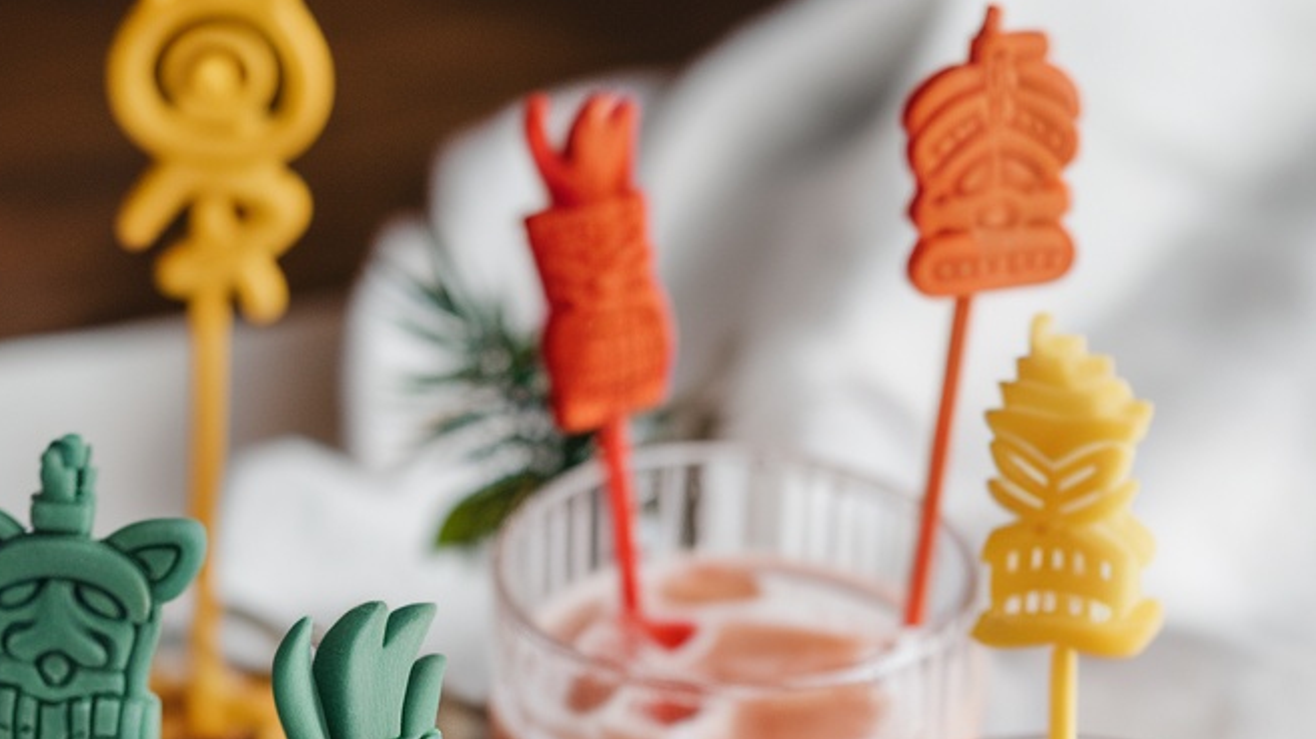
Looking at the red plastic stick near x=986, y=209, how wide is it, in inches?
Approximately 1.0 in

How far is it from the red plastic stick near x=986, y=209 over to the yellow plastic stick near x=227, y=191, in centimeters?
Approximately 14.0 cm

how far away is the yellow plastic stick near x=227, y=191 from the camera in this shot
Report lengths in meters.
Approximately 0.863 m

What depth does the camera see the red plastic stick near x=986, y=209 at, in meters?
Approximately 0.808 m

